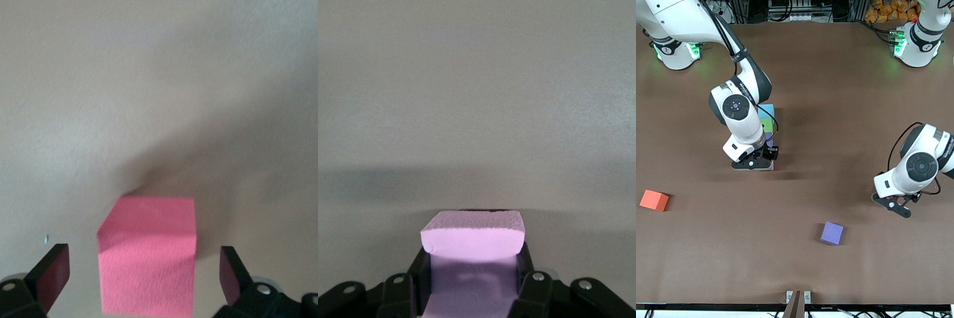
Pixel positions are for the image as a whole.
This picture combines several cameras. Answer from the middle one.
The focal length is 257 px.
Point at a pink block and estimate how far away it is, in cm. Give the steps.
Location: (473, 254)
Edge pixels: (431, 264), (515, 264)
Size in the image = 515 - 431 = 84 px
True size ≈ 4.5 cm
Distance from the camera = focal length * true size / size in the image = 257 * 4.5 / 84 = 13.8 cm
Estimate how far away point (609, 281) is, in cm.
20.7
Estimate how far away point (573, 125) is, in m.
0.202
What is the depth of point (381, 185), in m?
0.213
